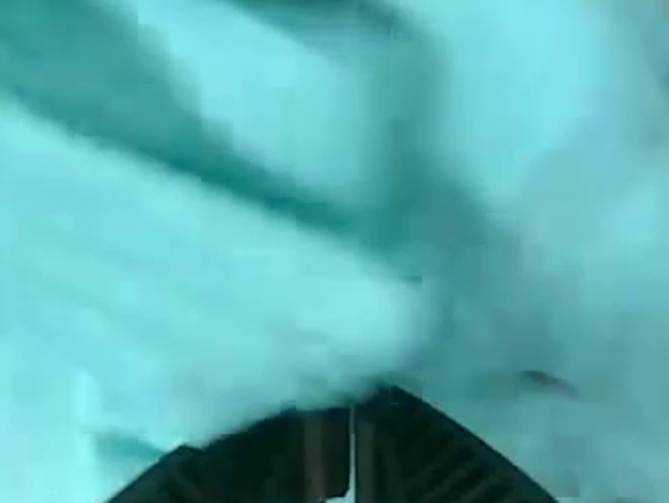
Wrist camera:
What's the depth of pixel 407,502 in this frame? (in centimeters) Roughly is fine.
10cm

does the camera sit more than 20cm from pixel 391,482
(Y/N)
N

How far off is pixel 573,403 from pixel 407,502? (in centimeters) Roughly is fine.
5cm

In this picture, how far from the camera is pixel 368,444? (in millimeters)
121mm

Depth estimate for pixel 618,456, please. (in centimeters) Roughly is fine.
14cm

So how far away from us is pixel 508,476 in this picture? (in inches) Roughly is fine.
4in

